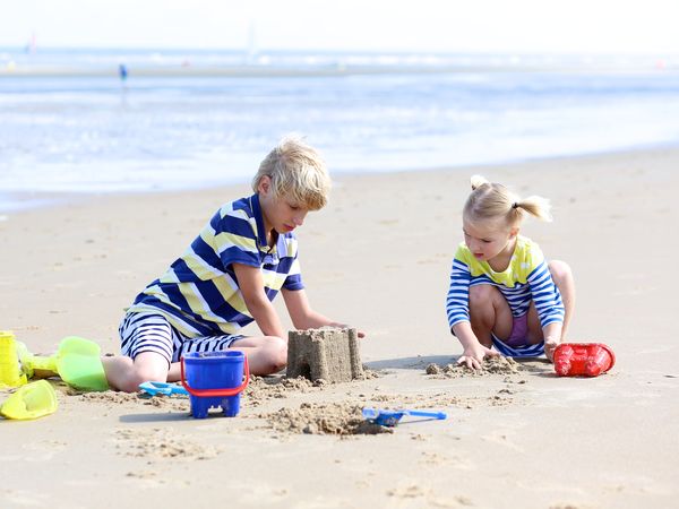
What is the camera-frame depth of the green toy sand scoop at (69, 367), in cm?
452.0
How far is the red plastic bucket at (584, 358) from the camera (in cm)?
437.9
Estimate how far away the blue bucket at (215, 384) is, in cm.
375.8
